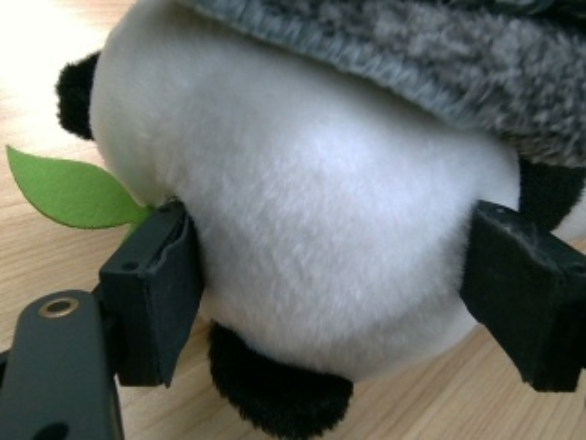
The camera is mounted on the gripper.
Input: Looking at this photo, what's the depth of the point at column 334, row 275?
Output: approximately 96 millimeters
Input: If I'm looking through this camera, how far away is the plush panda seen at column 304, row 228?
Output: approximately 92 millimeters
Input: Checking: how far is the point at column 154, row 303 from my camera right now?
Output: approximately 68 millimeters
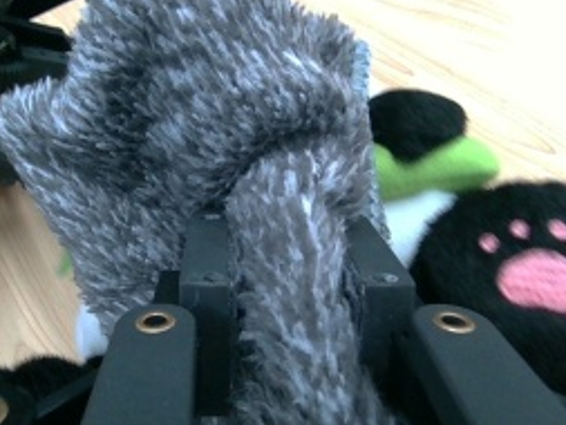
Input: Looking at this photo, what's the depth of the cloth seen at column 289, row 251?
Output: approximately 83 millimeters
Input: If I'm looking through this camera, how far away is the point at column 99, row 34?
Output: approximately 97 millimeters
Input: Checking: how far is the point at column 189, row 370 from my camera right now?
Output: approximately 60 millimeters
